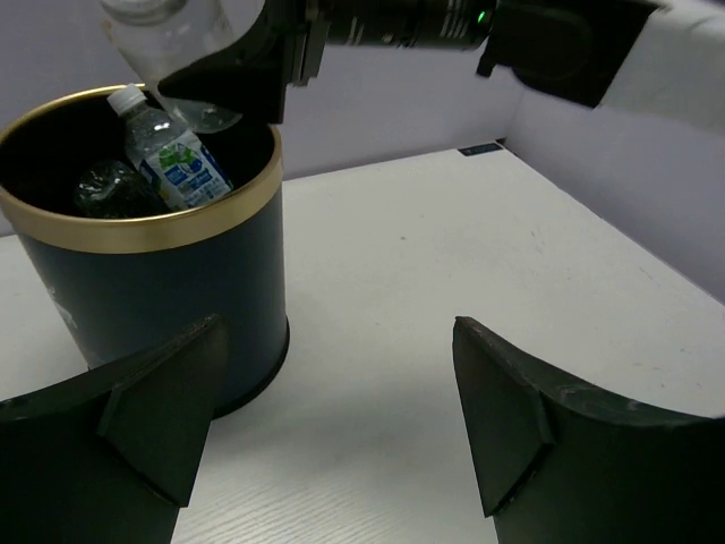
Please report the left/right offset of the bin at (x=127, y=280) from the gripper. 16.0 centimeters to the left
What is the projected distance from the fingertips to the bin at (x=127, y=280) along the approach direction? 11.8 centimeters
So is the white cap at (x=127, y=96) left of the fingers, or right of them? left
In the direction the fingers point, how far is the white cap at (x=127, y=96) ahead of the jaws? 30.7 centimeters
